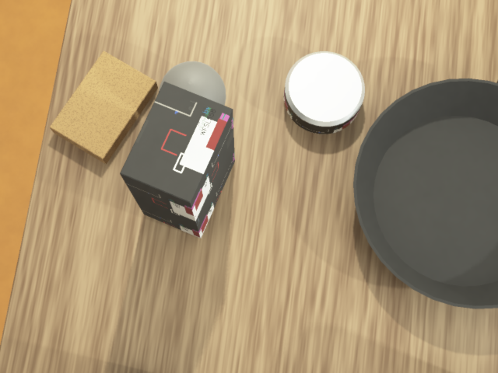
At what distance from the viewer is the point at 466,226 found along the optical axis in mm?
821

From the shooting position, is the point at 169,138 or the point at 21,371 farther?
the point at 21,371

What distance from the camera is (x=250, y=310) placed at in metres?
0.802

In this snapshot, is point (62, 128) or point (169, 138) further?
point (62, 128)

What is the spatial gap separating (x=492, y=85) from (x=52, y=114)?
0.470 m

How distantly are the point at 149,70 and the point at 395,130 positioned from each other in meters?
0.278

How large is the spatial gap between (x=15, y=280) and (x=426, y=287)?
1.375 ft

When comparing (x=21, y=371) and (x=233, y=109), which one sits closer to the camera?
(x=21, y=371)

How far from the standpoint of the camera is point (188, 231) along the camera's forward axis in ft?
2.644

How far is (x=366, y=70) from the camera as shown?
867 millimetres

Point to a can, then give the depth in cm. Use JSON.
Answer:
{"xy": [324, 92], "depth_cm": 82.3}

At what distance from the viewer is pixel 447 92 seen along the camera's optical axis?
82.7 cm

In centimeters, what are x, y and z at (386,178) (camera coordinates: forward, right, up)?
(83.3, 14.6, 0.9)

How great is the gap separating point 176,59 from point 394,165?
0.875ft

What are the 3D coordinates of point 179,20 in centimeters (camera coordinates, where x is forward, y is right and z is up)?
(88.0, -7.8, 18.7)

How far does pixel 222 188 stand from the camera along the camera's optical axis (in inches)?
32.74

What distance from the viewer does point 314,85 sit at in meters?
0.825

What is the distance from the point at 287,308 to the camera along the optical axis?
0.803 metres
